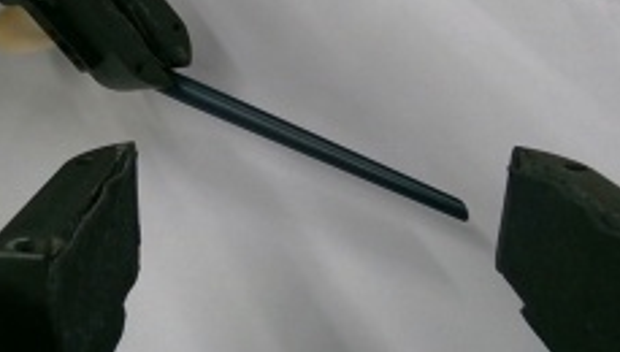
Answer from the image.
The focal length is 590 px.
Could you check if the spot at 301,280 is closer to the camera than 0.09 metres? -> nope
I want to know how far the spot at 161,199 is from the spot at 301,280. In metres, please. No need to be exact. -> The segment joining the spot at 161,199 and the spot at 301,280 has a length of 0.05 metres.
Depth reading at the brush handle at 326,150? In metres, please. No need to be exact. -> Relative to the camera, the brush handle at 326,150 sits at a depth of 0.18 metres.
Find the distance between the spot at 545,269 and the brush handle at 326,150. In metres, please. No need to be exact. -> The estimated distance from the brush handle at 326,150 to the spot at 545,269 is 0.09 metres.
